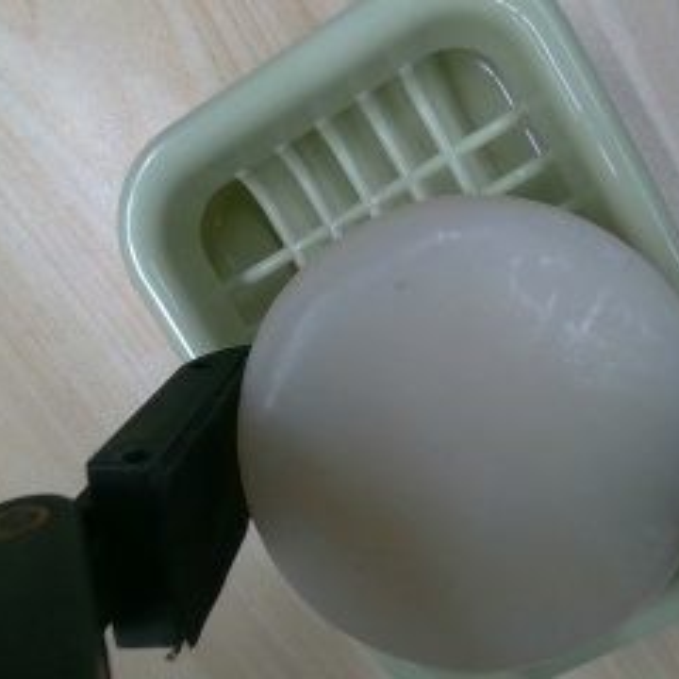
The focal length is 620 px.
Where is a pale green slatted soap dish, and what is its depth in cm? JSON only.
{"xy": [437, 97], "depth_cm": 11.6}
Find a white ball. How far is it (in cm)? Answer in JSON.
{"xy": [482, 411], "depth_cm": 7.4}
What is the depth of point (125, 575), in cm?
6.9
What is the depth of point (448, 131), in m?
0.118
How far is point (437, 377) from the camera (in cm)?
7.4
